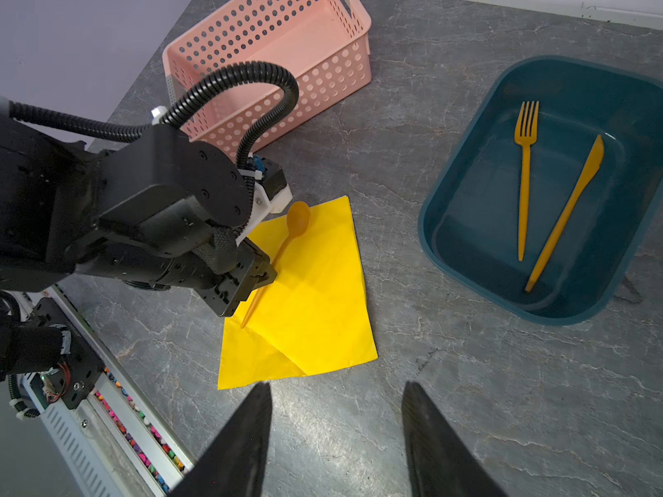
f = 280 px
The fork at pixel column 525, row 172 sits 312 mm from the camera.
The depth of point column 324, row 286 is 357 mm.
The distance from point column 384, row 472 to the pink perforated basket at pixel column 277, row 42 is 618 mm.
The z-distance from the camera to the orange spoon at pixel column 297, row 220 is 384 mm.
From where the picture was taken, the dark blue tray at pixel column 661, row 98 is about 247 mm away.
The pink perforated basket at pixel column 277, row 42 lies at roughly 493 mm from the camera.
Measured from the camera, point column 292, row 451 is 326 mm away.
Checking point column 574, row 261 against point column 87, row 44, the one with less depth is point column 574, row 261.
